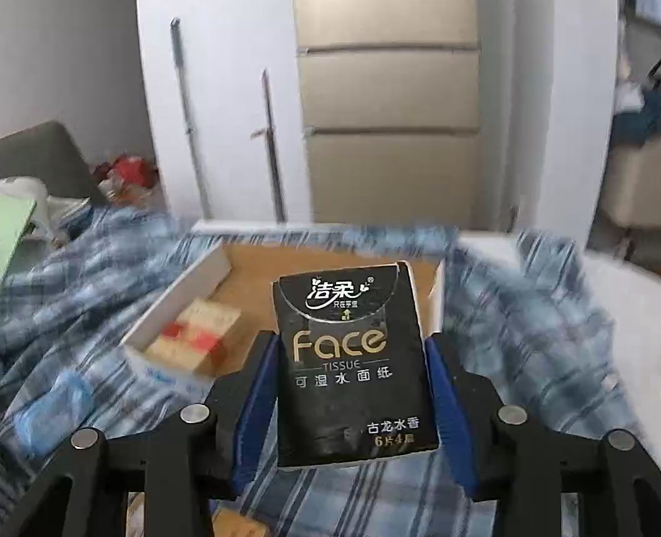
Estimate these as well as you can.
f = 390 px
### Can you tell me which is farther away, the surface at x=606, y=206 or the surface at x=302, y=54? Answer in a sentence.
For the surface at x=606, y=206 versus the surface at x=302, y=54, the deeper object is the surface at x=606, y=206.

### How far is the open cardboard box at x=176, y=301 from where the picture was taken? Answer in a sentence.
In this image, the depth of the open cardboard box at x=176, y=301 is roughly 13.8 inches.

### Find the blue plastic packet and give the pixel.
x=52, y=405

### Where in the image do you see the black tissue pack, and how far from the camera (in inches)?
x=354, y=369, 4.4 inches

